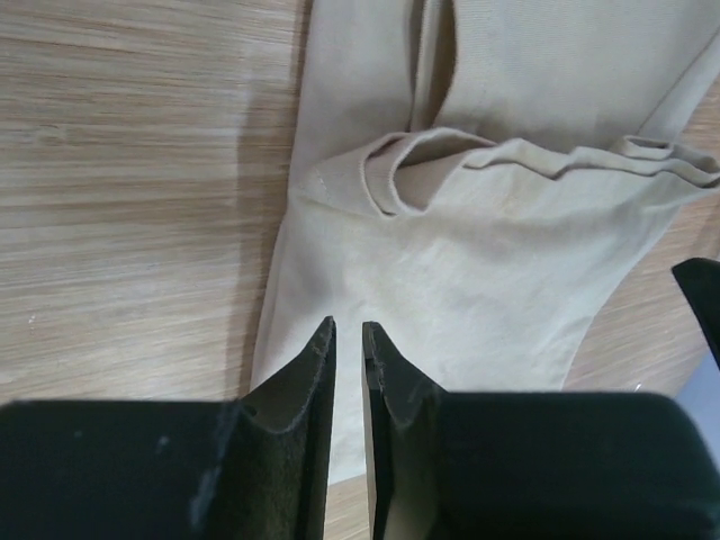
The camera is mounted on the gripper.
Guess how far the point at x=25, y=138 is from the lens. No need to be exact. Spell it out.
Eleven centimetres.
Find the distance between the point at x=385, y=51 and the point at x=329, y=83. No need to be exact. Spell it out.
Two centimetres.
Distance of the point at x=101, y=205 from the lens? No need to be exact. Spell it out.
Thirteen centimetres.
